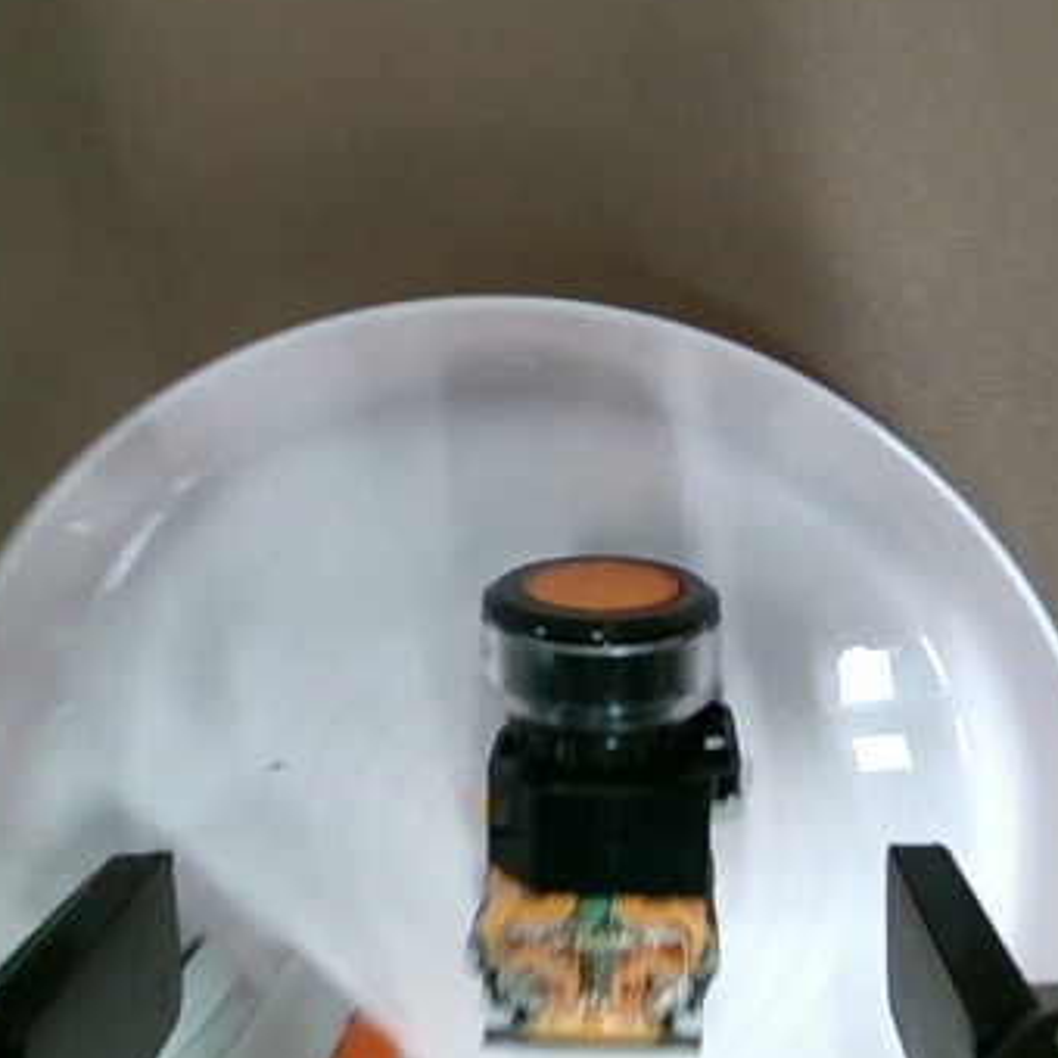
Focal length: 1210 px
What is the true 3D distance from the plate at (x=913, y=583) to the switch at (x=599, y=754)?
2.2 inches

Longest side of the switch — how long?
2.8 inches

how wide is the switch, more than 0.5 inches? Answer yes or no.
yes

